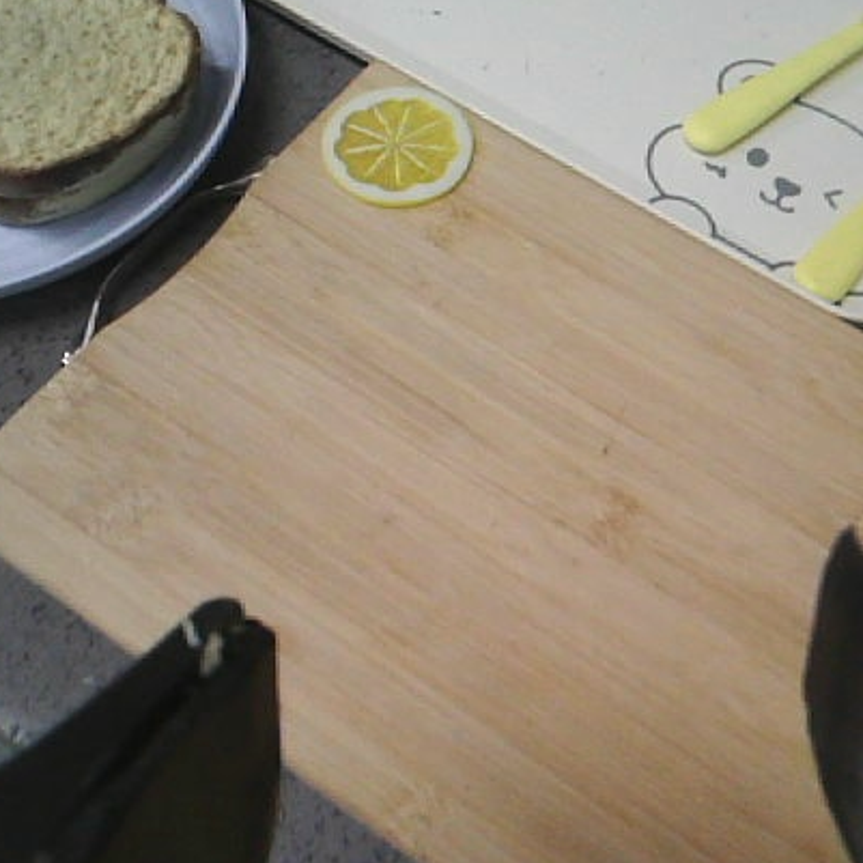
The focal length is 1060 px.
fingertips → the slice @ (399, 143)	12.9 in.
